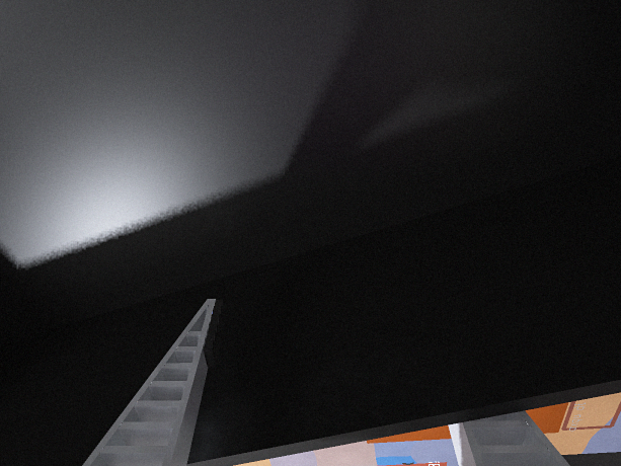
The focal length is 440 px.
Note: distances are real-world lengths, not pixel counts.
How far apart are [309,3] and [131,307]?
12.8 centimetres

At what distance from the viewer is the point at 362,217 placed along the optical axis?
5.93 inches

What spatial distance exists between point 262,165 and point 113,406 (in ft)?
0.286

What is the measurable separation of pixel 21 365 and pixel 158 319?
0.204 ft

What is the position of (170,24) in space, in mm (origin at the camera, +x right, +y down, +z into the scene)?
(-37, -55, 117)

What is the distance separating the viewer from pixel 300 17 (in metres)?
0.116

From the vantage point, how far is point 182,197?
14.6 centimetres

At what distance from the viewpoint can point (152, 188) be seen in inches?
5.70

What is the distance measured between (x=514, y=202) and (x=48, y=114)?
145 millimetres

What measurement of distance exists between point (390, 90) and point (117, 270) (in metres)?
0.117

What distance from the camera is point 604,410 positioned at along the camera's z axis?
0.715ft

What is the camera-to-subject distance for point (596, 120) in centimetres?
13.1

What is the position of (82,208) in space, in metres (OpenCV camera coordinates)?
(-0.078, -0.008, 0.149)

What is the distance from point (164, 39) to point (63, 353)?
0.401 ft

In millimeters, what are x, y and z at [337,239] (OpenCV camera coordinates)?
(10, 2, 156)

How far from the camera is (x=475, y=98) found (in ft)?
0.419

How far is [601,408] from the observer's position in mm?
217

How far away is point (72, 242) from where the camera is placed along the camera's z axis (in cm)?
15.7
